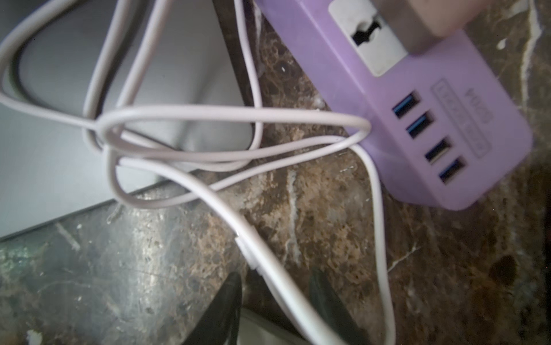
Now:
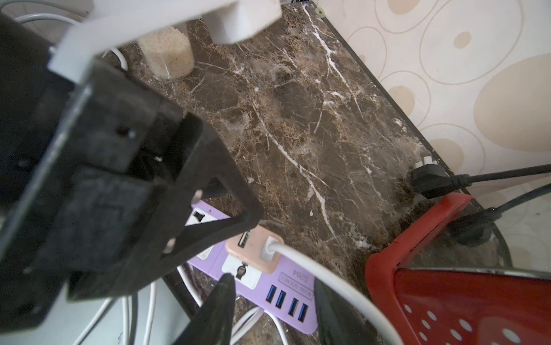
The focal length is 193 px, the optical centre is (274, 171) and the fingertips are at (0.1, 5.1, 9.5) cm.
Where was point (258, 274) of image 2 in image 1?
[398, 54]
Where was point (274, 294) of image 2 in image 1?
[412, 109]
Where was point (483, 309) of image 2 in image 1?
out of view
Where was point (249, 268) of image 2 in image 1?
[383, 33]
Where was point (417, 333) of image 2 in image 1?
out of view
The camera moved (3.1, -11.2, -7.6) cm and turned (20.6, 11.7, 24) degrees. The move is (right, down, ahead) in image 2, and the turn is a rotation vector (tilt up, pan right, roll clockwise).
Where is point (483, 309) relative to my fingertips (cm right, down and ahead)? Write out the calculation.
In image 1: out of view, so can't triangulate
Depth by eye ≈ 11.3 cm
Right of the camera ≈ 12.3 cm
Down from the camera ≈ 7.6 cm
Offset = (right, down, depth) - fingertips = (12.3, 7.6, 11.3) - (0.1, 5.1, 9.5) = (12.2, 2.5, 1.8) cm
Would closing now pinch that exact spot? no
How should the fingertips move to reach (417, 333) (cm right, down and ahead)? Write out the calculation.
In image 1: out of view, so can't triangulate
Depth by eye ≈ 16.4 cm
Right of the camera ≈ 12.2 cm
Down from the camera ≈ 12.9 cm
Offset = (right, down, depth) - fingertips = (12.2, 12.9, 16.4) - (0.1, 5.1, 9.5) = (12.1, 7.8, 6.9) cm
Would closing now pinch that exact spot? no
